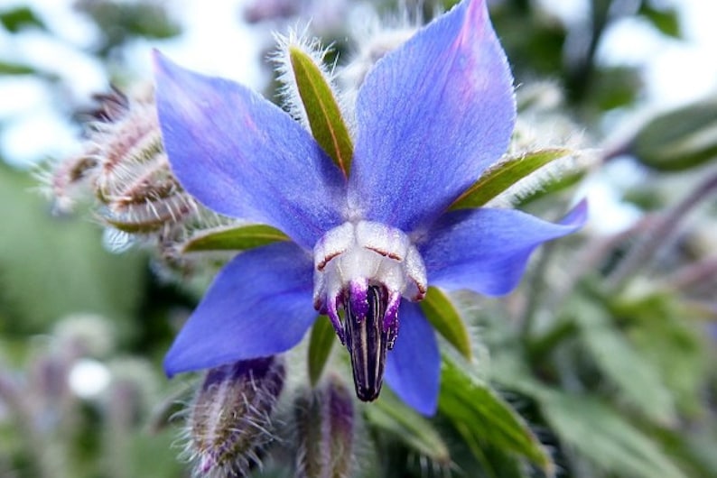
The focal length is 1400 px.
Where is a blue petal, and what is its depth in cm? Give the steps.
Position in the image: (246, 154)
Opposite edges: (157, 84), (336, 225)
Size in the image = √((336 - 157)² + (225 - 84)²) = 228 px
Physical size ≈ 1.2 cm
Depth = focal length · physical size / size in the image = 1400 · 1.2 / 228 = 7.4 cm
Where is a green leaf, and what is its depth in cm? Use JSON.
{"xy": [321, 109], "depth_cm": 7.6}
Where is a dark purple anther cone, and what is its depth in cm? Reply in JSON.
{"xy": [367, 343], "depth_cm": 7.3}
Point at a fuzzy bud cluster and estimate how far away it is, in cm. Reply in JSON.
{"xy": [125, 170], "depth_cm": 8.1}
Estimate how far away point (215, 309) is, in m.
0.080
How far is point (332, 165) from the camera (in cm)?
7.7
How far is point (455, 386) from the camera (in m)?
0.087
